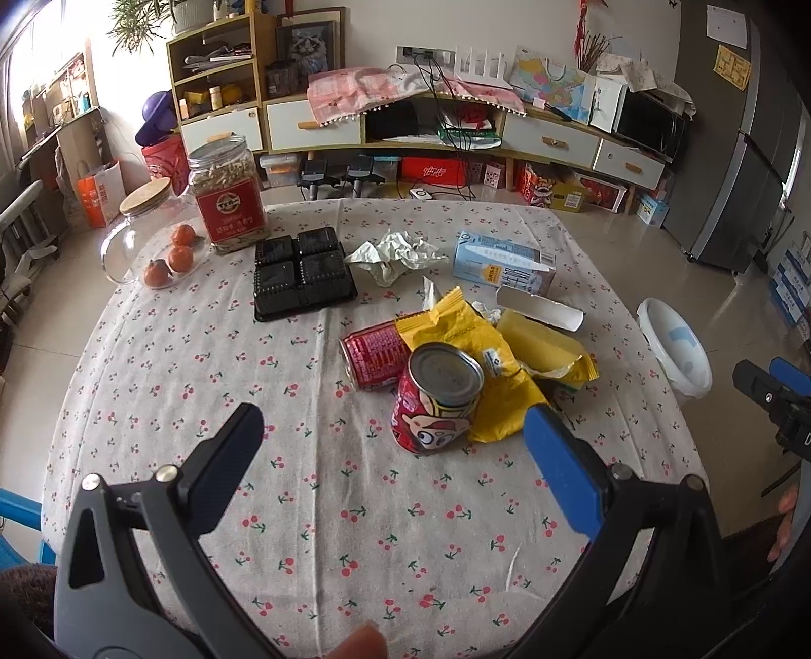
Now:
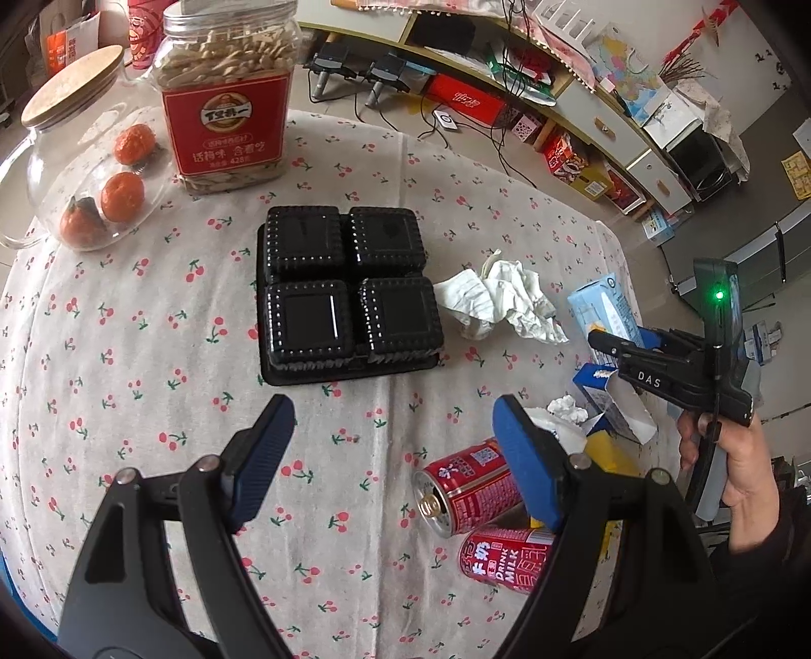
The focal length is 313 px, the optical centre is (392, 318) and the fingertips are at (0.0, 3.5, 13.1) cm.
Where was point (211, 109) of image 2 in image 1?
[221, 202]
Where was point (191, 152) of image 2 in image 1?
[215, 227]
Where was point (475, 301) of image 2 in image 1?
[367, 253]
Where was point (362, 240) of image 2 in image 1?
[302, 244]
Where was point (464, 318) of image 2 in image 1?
[366, 266]
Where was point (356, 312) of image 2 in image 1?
[297, 271]
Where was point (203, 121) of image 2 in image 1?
[218, 209]
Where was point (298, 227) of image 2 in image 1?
[269, 247]
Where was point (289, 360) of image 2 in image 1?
[263, 295]
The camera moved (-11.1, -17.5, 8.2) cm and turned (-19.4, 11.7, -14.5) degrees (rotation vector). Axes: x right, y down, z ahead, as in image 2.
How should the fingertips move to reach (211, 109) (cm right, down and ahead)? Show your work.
Same point in image 1: (221, 202)
Lens distortion: too large to triangulate
Depth by eye ≈ 13.1 cm
Right of the camera ≈ -10.8 cm
Down from the camera ≈ -12.5 cm
From the fingertips = (right, down, depth) - fingertips = (-10.8, -12.5, 13.1) - (0.0, 3.5, 13.1) = (-10.8, -16.0, 0.0) cm
Between the fingers? no
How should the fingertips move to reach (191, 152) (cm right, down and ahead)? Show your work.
Same point in image 1: (215, 227)
Lens distortion: too large to triangulate
Depth by eye ≈ 15.6 cm
Right of the camera ≈ -13.5 cm
Down from the camera ≈ -11.2 cm
From the fingertips = (right, down, depth) - fingertips = (-13.5, -11.2, 15.6) - (0.0, 3.5, 13.1) = (-13.5, -14.7, 2.5) cm
Between the fingers? no
